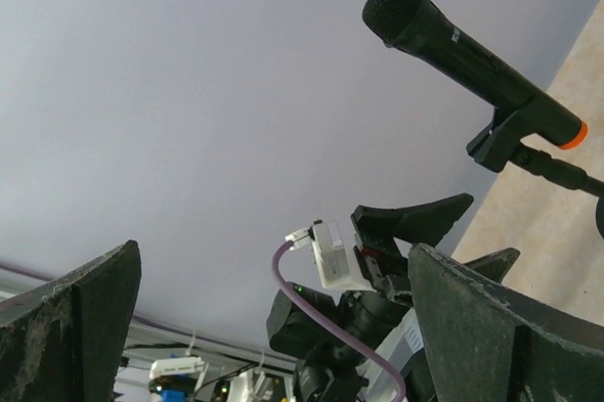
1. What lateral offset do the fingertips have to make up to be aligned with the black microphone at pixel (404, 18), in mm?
Right 98 mm.
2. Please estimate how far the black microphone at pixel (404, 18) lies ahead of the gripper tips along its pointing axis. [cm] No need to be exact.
24 cm.
